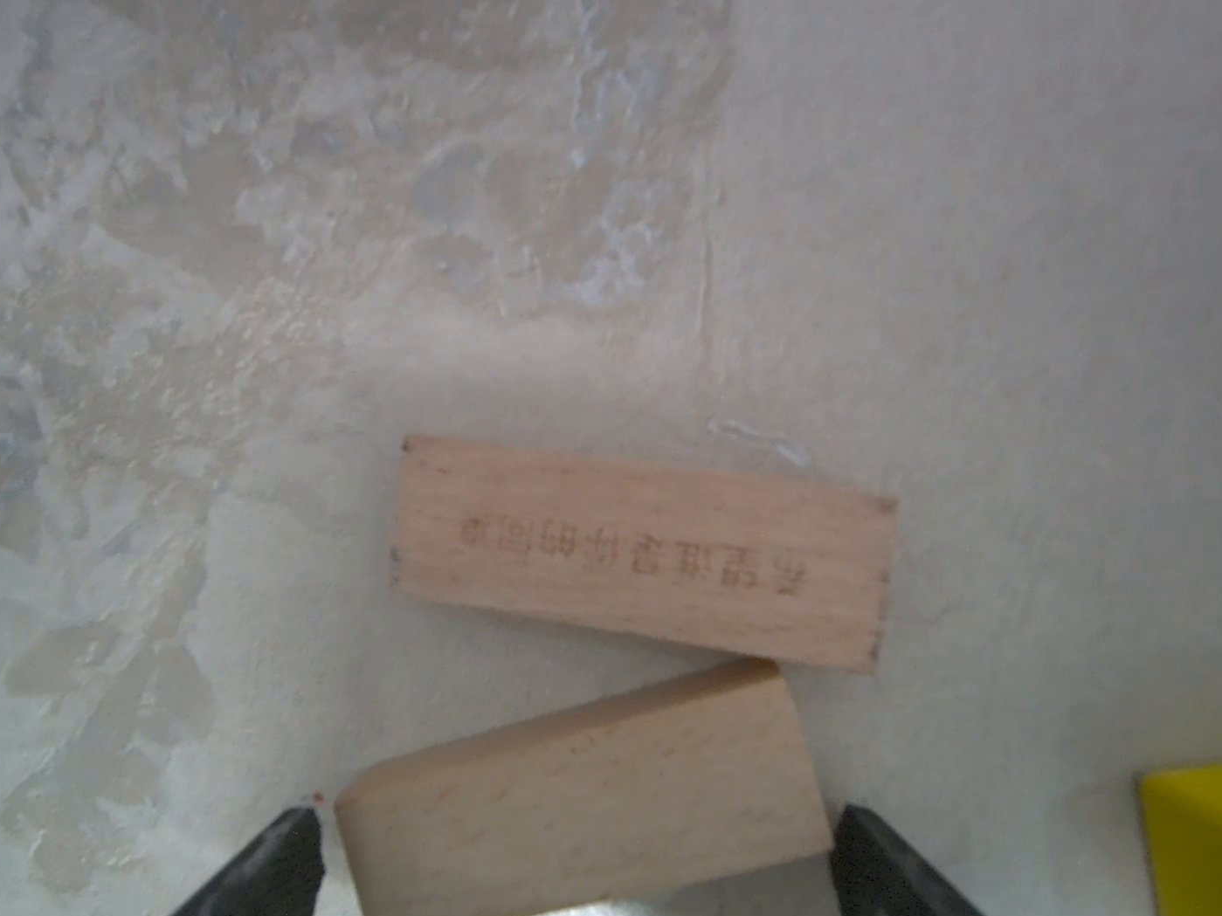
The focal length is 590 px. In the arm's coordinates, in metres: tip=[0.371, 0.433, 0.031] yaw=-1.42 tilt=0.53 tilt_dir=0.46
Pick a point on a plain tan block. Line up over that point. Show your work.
Plain tan block: at (649, 791)
Where the gripper would land: (571, 853)
Error right in the image ~ 0.013 m
Error up in the image ~ 0.011 m
Image right, in the arm's axes = (cos(yaw), sin(yaw)) = (cos(-1.42), sin(-1.42)) = (0.150, -0.989)
Image up, in the arm's axes = (-sin(yaw), cos(yaw)) = (0.989, 0.150)
Move = error right * image right + error up * image up = 0.013 * (0.150, -0.989) + 0.011 * (0.989, 0.150) = (0.013, -0.011) m
Goal = tip + move = (0.371, 0.433) + (0.013, -0.011) = (0.384, 0.422) m
Distance to move = sqrt(0.013**2 + (-0.011)**2) = 0.017 m
Lined up already (within 0.02 m)? 0.017 < 0.02, so yes
